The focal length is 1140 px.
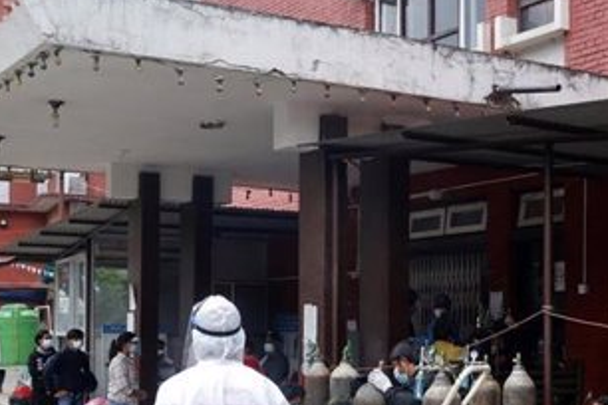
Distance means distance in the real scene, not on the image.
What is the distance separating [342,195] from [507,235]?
3309 millimetres

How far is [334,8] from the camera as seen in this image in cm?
1690

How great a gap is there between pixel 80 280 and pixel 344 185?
11450mm

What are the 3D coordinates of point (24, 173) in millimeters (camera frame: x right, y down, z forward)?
(-3918, -387, 16481)

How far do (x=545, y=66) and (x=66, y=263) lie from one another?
14.0 m

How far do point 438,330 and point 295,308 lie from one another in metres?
6.97

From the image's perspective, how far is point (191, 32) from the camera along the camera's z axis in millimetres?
9002

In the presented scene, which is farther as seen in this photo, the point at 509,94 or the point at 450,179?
the point at 450,179

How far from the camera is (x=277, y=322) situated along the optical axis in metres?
19.9

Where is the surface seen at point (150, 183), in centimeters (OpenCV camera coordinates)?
(-207, -24, 1567)

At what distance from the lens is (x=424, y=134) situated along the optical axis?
9.13 meters

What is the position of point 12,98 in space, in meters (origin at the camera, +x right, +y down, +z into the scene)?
(-2.58, -0.91, 10.48)

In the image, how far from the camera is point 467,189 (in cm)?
1436

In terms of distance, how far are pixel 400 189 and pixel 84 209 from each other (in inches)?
304

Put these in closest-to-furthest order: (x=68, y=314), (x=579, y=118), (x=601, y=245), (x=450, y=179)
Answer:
(x=579, y=118)
(x=601, y=245)
(x=450, y=179)
(x=68, y=314)

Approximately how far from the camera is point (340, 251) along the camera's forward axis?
10901mm

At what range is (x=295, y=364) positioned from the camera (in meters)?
17.4

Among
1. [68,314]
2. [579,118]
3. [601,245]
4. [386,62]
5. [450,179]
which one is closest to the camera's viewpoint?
[579,118]

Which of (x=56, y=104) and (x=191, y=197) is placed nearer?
(x=56, y=104)

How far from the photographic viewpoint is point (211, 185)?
16209 mm

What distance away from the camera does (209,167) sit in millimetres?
15615

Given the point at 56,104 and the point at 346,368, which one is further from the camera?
the point at 56,104

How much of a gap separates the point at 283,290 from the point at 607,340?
8.57m
